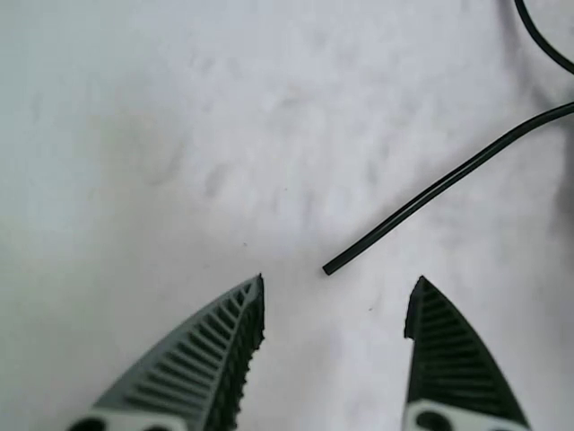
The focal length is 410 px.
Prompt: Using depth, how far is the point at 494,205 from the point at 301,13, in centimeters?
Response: ~10.0cm

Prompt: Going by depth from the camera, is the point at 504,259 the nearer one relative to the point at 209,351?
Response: no

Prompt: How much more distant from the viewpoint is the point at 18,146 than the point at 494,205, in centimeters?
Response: ~2.9cm

